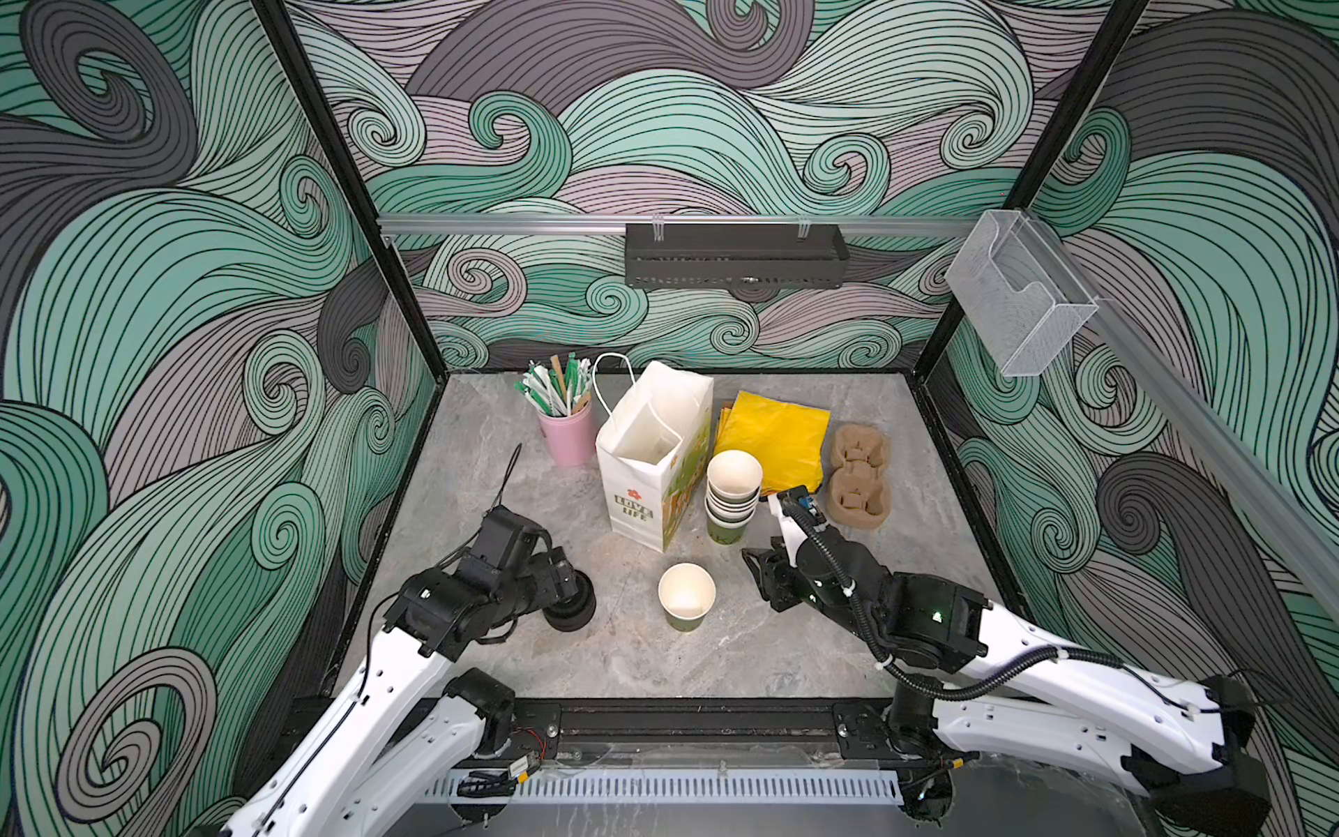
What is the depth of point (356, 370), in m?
0.95
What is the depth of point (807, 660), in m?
0.82
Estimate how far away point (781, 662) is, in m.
0.81
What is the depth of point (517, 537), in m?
0.57
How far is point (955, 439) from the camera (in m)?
1.15
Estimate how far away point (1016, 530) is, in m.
0.96
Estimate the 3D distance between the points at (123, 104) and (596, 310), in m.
0.75
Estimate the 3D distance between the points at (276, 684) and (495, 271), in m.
0.80
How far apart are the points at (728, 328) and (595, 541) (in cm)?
57.6
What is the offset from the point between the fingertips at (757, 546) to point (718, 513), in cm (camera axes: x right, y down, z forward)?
-4.1, -2.2, 12.1
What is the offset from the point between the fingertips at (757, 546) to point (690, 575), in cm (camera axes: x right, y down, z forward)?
-9.1, 6.7, 8.2
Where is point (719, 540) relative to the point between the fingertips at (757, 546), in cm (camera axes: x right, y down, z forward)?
-3.0, 4.3, 20.5
